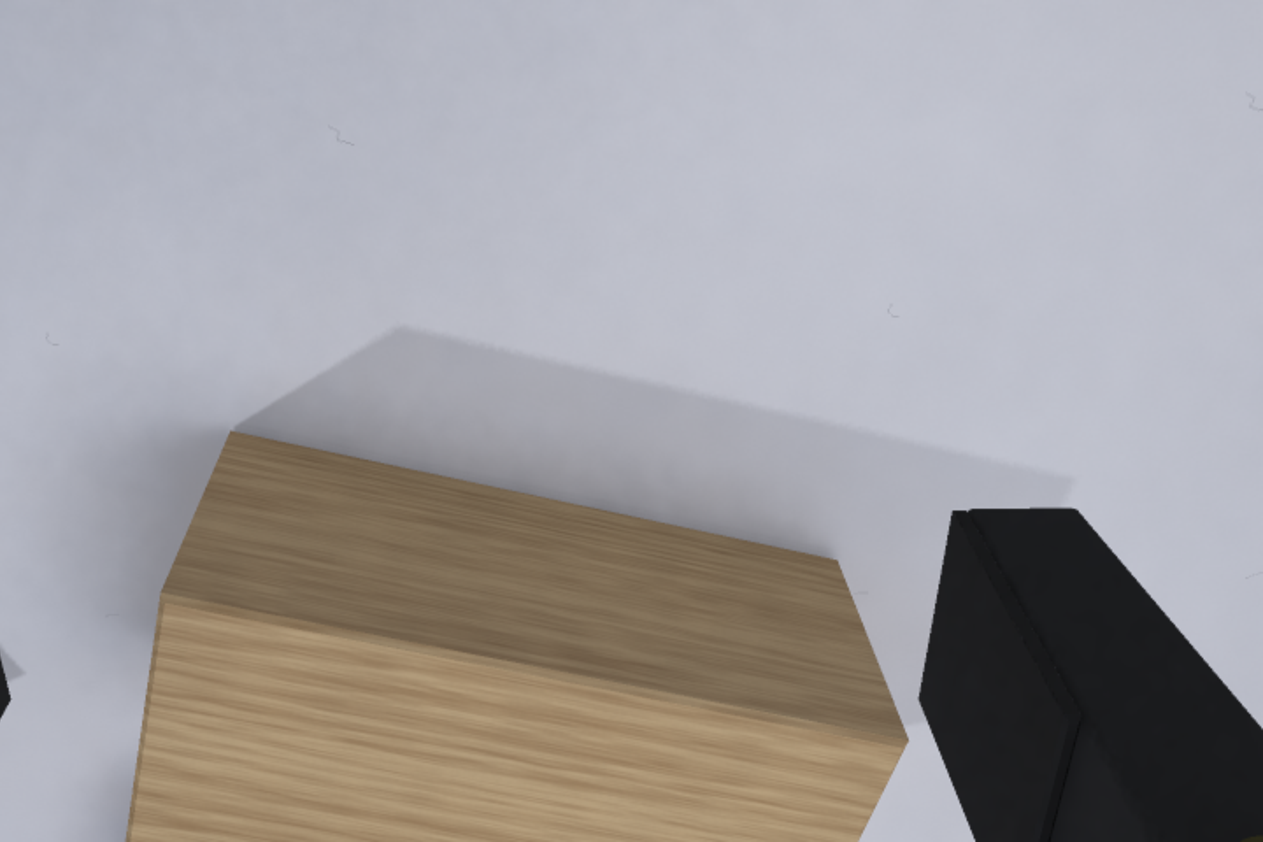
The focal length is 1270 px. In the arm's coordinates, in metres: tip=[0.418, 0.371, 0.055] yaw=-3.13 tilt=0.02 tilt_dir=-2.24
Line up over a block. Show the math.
Block: at (495, 670)
Where the gripper would land: (493, 131)
Offset right in the picture ≈ 0.000 m
Offset up in the picture ≈ -0.073 m
Picture right, in the arm's axes = (cos(yaw), sin(yaw)) = (cos(-3.13), sin(-3.13)) = (-1.000, -0.012)
Picture up, in the arm's axes = (-sin(yaw), cos(yaw)) = (0.012, -1.000)
Move = offset right × picture right + offset up × picture up = 0.000 × (-1.000, -0.012) + (-0.073) × (0.012, -1.000) = (-0.001, 0.073) m
Goal = tip + move = (0.418, 0.371) + (-0.001, 0.073) = (0.417, 0.444) m
Length of the move = √((-0.001)² + 0.073²) = 0.073 m
Lined up already (within 0.02 m)? 0.073 ≥ 0.02, so no
